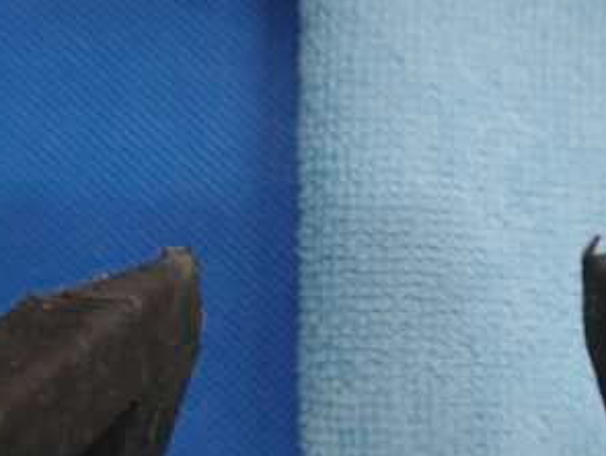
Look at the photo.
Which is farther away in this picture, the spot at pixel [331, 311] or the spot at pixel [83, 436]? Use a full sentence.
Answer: Comparing the spot at pixel [331, 311] with the spot at pixel [83, 436], the object at greater depth is the spot at pixel [331, 311].
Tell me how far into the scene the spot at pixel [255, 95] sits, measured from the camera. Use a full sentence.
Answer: From where the picture was taken, the spot at pixel [255, 95] is about 8.0 in away.
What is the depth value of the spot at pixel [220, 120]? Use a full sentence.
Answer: Looking through the camera, the spot at pixel [220, 120] is about 8.0 in away.
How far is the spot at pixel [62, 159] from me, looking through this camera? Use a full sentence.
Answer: The picture puts the spot at pixel [62, 159] at a depth of 8.0 in.
